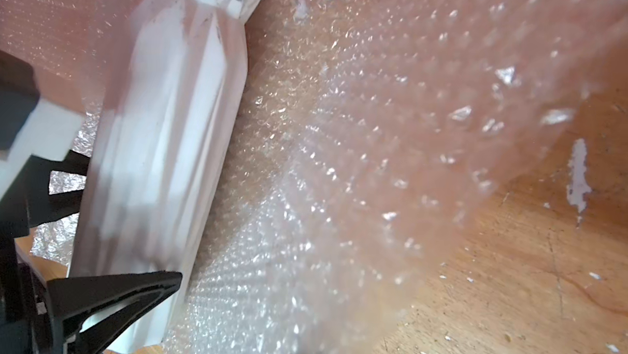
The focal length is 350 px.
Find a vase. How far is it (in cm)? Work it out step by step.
Position in the image: (181, 88)
Endpoints: (97, 129), (223, 164)
Apparent span = √((223 - 97)² + (164 - 129)²) = 131 px
True span ≈ 8.1 cm
Depth = focal length × true span / apparent span = 350 × 8.1 / 131 = 21.6 cm
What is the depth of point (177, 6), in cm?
20.7
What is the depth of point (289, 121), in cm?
22.2
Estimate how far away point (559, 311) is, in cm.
15.2
